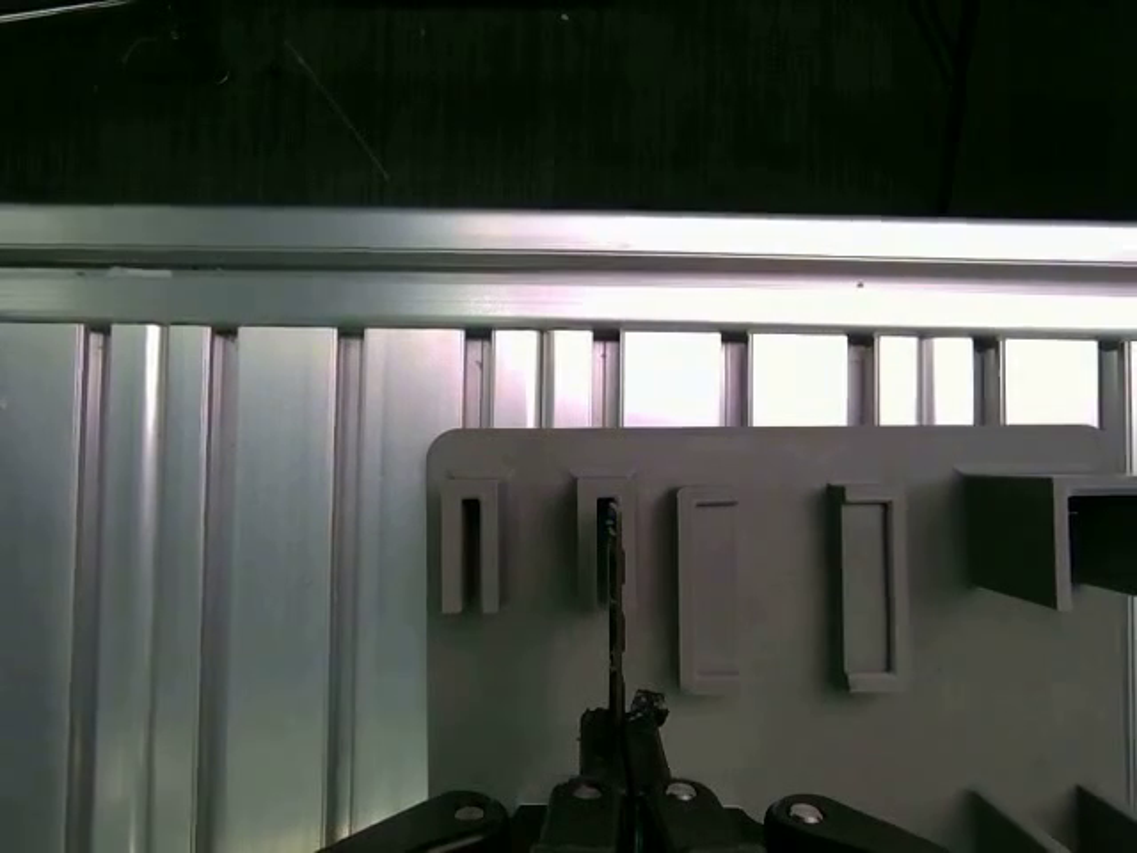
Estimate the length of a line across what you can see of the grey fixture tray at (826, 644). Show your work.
Actual span ≈ 21.0 cm
Opposite edges: (429, 637), (1123, 637)
Apparent span = 1123 − 429 = 694 px
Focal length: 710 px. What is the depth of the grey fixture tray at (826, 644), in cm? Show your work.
Distance from the camera = focal length × actual span / apparent span = 710 × 21.0 / 694 = 21.5 cm
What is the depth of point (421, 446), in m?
0.21
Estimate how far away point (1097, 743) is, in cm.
20.9
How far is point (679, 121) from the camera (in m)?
1.03
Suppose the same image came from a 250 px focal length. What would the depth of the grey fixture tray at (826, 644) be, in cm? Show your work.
Distance from the camera = focal length × actual span / apparent span = 250 × 21.0 / 694 = 7.6 cm
